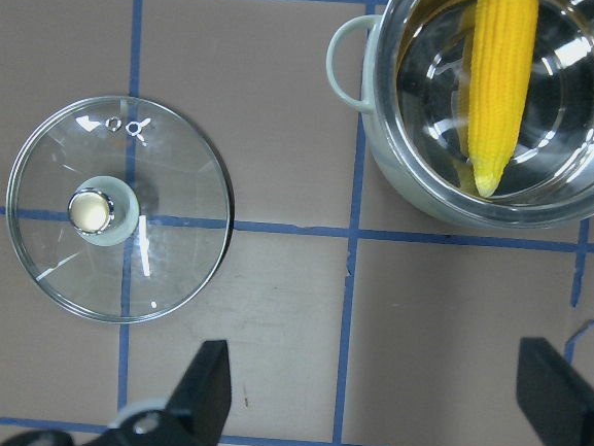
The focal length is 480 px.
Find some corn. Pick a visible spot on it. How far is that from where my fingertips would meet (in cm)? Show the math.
Where the fingertips would meet: pixel (372, 352), depth ~ 15.9 cm
Corn: pixel (507, 12), depth ~ 39.5 cm
Forward = object depth - fingertip depth = 39.5 - 15.9 = 23.6 cm
Right of the fingertips ~ 12.8 cm
Down from the fingertips ~ -22.2 cm
Total distance = sqrt(forward**2 + right**2 + down**2) = sqrt(23.6**2 + 12.8**2 + (-22.2)**2) = 34.8 cm
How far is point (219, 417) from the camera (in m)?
0.13
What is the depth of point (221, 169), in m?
0.51
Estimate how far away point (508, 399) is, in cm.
52.0
